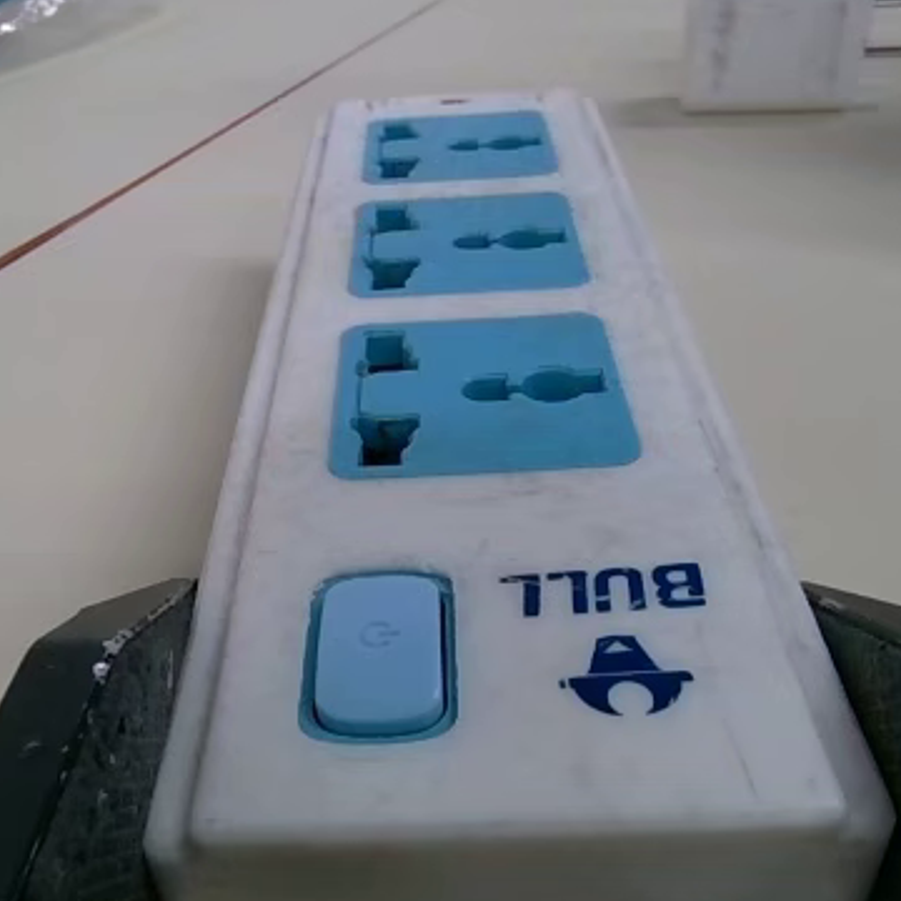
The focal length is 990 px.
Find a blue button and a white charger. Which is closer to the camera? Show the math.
Blue button: at (379, 651), depth ≈ 8.4 cm
White charger: at (779, 18), depth ≈ 26.3 cm
Comparison: 8.4 < 26.3
Closer: blue button
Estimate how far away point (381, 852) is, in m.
0.072
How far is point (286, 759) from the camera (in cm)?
7.7
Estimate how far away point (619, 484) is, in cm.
9.9
